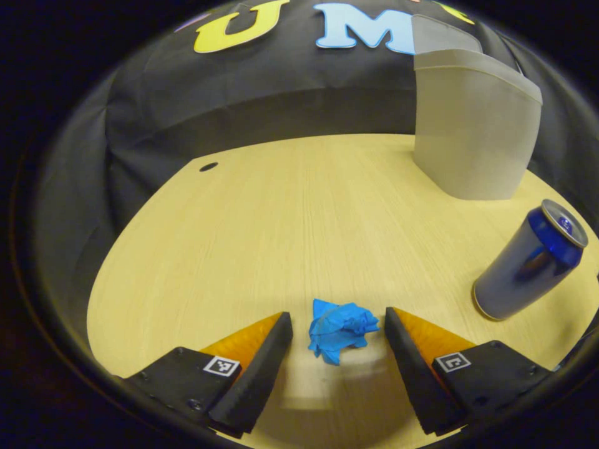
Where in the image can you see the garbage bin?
(473, 131)

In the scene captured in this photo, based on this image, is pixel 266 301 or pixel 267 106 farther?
pixel 267 106

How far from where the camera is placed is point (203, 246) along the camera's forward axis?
0.25 metres

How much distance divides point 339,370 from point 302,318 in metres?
0.06

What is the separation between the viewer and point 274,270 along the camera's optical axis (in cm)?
20.1

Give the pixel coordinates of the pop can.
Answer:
[529, 262]

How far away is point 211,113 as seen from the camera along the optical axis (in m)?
0.52

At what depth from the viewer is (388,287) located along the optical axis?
0.16m

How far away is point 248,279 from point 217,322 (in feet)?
0.20

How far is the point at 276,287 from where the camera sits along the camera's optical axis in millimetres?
185

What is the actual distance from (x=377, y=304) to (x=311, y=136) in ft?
1.99

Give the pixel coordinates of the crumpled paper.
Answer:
(339, 329)

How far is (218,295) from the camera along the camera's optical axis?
0.19m

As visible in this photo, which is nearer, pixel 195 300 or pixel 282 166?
pixel 195 300

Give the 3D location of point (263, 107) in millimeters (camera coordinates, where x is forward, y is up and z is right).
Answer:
(535, 423, -135)

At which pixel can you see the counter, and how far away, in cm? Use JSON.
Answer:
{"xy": [285, 212], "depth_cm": 27.9}

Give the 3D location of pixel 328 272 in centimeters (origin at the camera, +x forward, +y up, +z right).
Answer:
(18.8, -5.3, 2.7)

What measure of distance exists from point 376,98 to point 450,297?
0.66 meters

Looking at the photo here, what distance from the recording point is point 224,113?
0.53m

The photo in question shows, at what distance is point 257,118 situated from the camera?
1.840 feet

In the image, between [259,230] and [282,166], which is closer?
[259,230]
